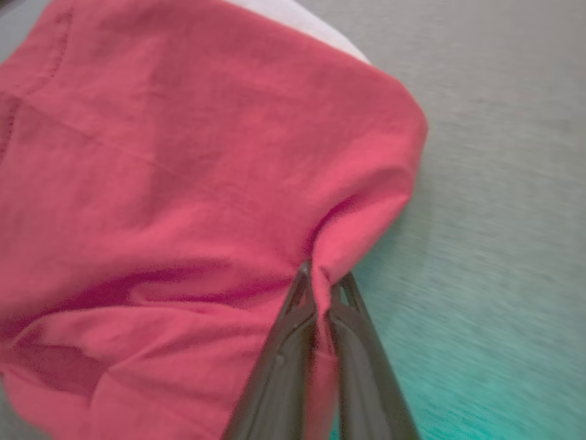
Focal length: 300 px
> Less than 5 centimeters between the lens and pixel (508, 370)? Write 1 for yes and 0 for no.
0
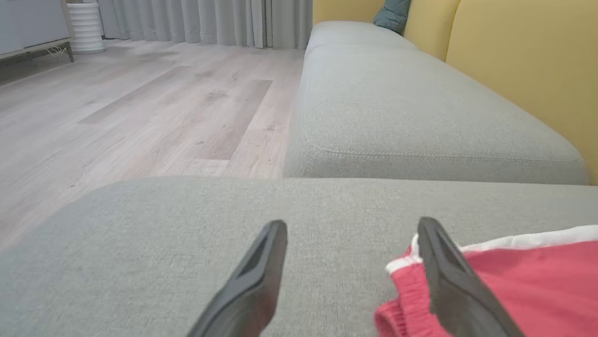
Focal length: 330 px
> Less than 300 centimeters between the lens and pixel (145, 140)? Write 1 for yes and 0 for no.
1
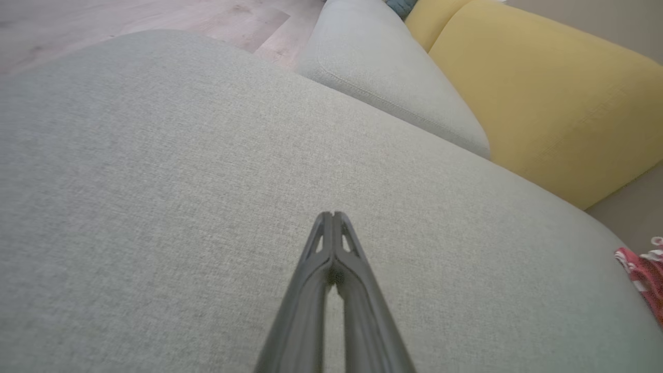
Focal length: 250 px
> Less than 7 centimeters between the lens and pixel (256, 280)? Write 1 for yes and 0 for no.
0
